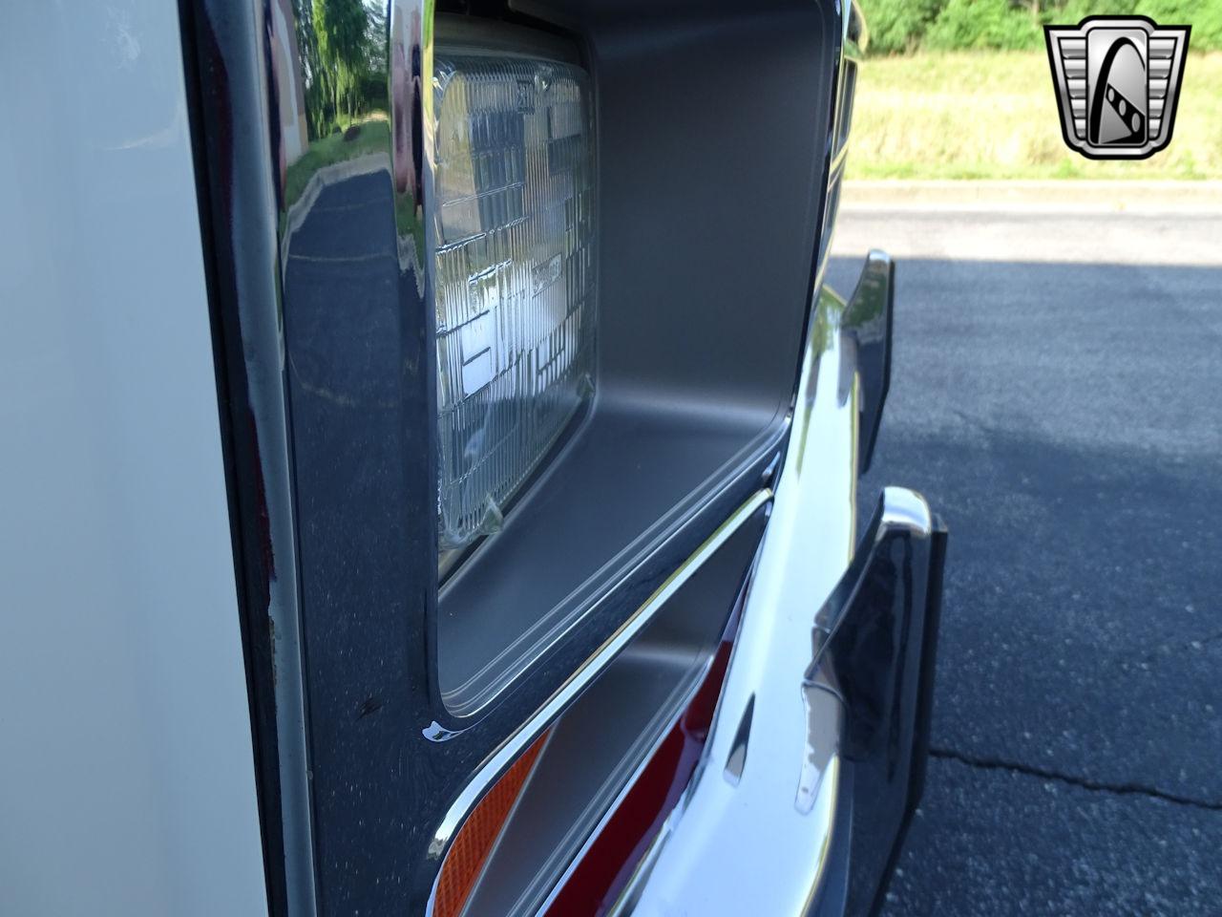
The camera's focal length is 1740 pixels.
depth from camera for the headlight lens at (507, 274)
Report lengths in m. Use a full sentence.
As far as I can tell, the headlight lens at (507, 274) is 0.530 meters from the camera.

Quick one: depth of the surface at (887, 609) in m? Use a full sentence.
The depth of the surface at (887, 609) is 0.564 meters.

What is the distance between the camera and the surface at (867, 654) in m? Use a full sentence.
In camera coordinates, the surface at (867, 654) has a depth of 0.571 meters.

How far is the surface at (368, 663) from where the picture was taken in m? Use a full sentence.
The surface at (368, 663) appears at a camera distance of 0.436 meters.

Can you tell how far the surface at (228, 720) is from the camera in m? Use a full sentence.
The surface at (228, 720) is at a depth of 0.419 meters.

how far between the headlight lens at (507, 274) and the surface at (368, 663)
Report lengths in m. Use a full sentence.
The headlight lens at (507, 274) and the surface at (368, 663) sit about 0.145 meters from each other.

